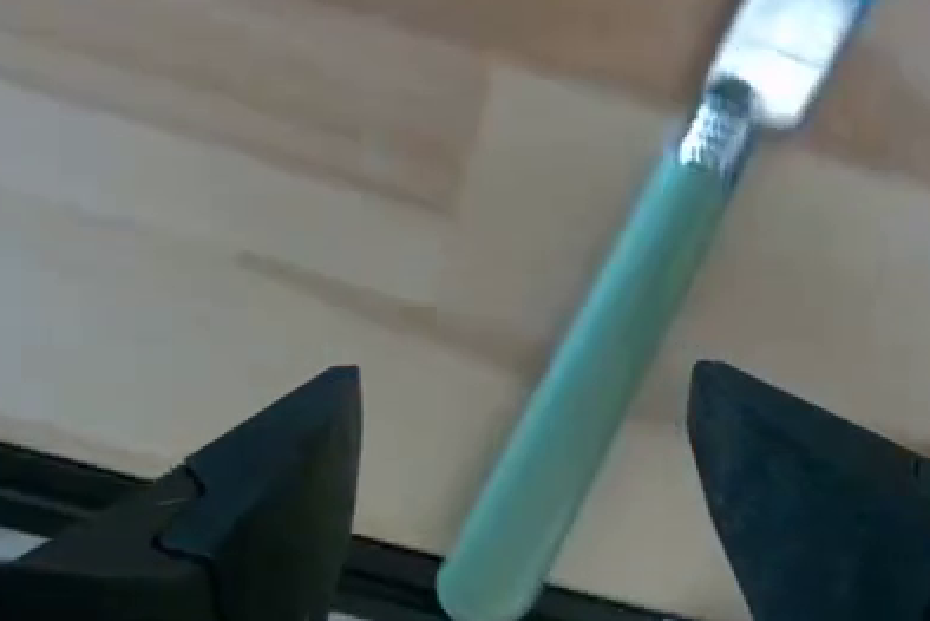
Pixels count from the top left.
Are you pointing at the knife at <629, 336> closely enough that the miss is under 40 mm? Answer yes or no.
=> Yes
How far in the gripper's pointing direction does the knife at <629, 336> lie beyond the fingertips? Measure in millimeters. Just the number.
=> 35
